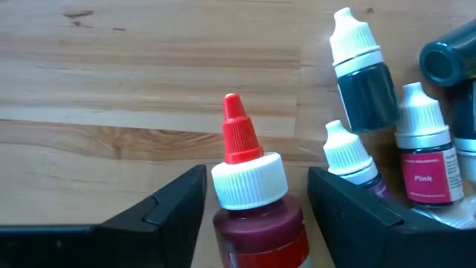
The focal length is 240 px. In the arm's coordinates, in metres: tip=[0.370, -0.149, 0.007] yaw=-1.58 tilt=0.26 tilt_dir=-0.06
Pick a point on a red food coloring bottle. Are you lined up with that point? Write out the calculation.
Red food coloring bottle: pixel (253, 217)
Spot straight below the gripper: (261, 177)
Gap right in the image ≈ -0.005 m
Gap up in the image ≈ -0.009 m
Image right, in the arm's axes = (cos(yaw), sin(yaw)) = (cos(-1.58), sin(-1.58)) = (-0.009, -1.000)
Image up, in the arm's axes = (-sin(yaw), cos(yaw)) = (1.000, -0.009)
Move = gap right × image right + gap up × image up = -0.005 × (-0.009, -1.000) + (-0.009) × (1.000, -0.009) = (-0.009, 0.005) m
Target = tip + move = (0.370, -0.149) + (-0.009, 0.005) = (0.361, -0.144) m
Distance to move = √((-0.009)² + 0.005²) = 0.010 m
Lined up (within 0.02 m)? 0.010 < 0.02, so yes
